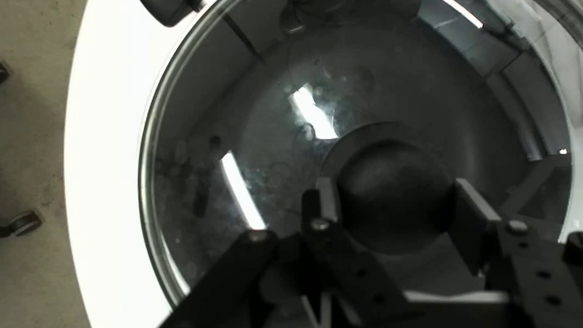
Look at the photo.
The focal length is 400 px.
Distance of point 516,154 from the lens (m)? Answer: about 0.201 meters
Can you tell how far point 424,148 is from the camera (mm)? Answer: about 151 millimeters
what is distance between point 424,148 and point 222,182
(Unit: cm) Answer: about 11.9 centimeters
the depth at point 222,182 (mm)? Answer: about 229 millimeters
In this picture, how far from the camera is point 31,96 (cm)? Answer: about 119.7 centimeters
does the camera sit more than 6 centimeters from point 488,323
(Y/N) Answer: Y
